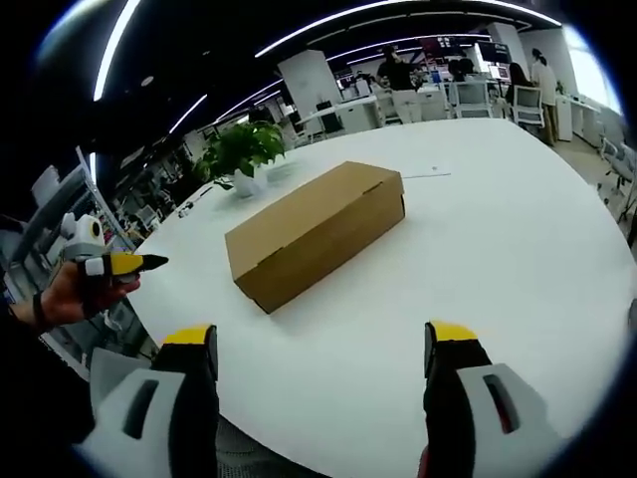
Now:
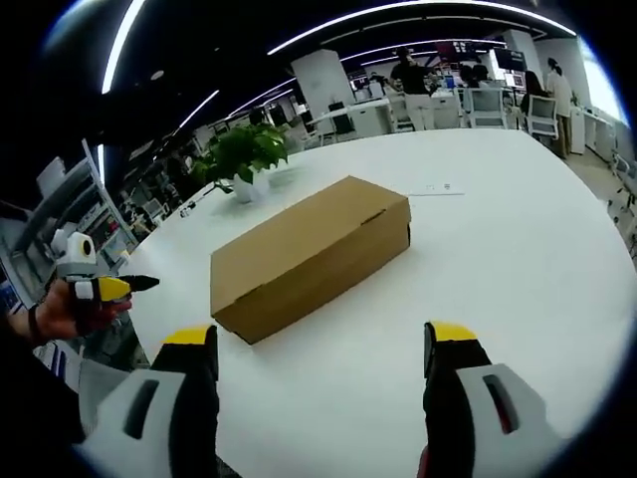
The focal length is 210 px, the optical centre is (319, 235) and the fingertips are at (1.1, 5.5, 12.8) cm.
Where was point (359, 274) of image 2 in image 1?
[361, 242]
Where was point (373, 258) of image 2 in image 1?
[372, 228]
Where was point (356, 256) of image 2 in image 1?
[357, 224]
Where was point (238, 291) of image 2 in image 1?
[258, 257]
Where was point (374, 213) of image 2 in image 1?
[373, 185]
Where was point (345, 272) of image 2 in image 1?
[348, 238]
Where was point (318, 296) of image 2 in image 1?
[325, 264]
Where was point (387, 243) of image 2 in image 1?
[384, 214]
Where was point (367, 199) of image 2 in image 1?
[365, 177]
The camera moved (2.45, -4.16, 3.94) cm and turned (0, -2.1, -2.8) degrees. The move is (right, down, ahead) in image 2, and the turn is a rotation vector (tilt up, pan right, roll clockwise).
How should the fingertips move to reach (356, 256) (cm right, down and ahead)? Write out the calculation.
Match in image 1: (357, 224)
Lens distortion: small
Corrected for the turn = (357, 224) rotated by (0, 2.1, 2.8) degrees = (366, 226)
Shift in y = 226 - 256 = -30 px
Pixels from centre = 226 - 235 = -9 px
Depth = (focal length * move down - pixels from centre * move ahead) / shift = (210 * (-4.16) - (-9) * 3.94) / (-30) = (-873.6 - (-35.46)) / (-30) = -838.14 / (-30) = 27.9 cm
Right of the camera = (x - centre x) * depth / focal length = (356 - 319) * 27.9 / 210 = 4.9 cm
Down from the camera = (y - centre y) * depth / focal length = (256 - 235) * 27.9 / 210 = 2.8 cm
From the fingertips = (right, down, depth) - fingertips = (4.9, 2.8, 27.9) - (1.1, 5.5, 12.8) = (3.8, -2.7, 15.1) cm
Would closing now pinch that exact spot? no
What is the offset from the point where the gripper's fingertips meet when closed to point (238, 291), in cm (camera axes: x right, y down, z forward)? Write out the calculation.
Match in image 1: (258, 257)
Lens distortion: too large to triangulate
Depth by eye ~ 23.4 cm
Right of the camera ~ -9.8 cm
Down from the camera ~ 6.7 cm
From the fingertips = (right, down, depth) - fingertips = (-9.8, 6.7, 23.4) - (1.1, 5.5, 12.8) = (-10.9, 1.2, 10.6) cm
Would closing now pinch that exact spot? no
